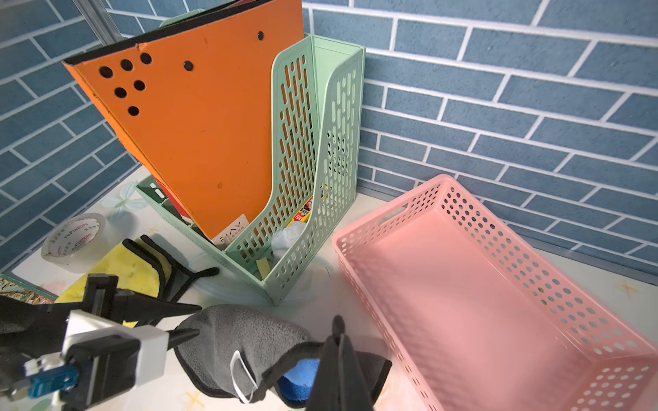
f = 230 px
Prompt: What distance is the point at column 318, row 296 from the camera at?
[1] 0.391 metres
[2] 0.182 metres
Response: 1

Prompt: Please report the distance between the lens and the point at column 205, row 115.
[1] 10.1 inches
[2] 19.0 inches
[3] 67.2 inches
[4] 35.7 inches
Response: 1

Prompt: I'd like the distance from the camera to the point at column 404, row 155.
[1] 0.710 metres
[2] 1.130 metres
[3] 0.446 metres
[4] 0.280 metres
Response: 3

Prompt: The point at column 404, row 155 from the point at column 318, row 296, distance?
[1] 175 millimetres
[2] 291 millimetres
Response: 2

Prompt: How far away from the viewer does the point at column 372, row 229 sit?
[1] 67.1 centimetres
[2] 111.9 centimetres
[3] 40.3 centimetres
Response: 3

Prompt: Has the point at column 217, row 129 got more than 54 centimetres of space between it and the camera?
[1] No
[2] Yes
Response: 1

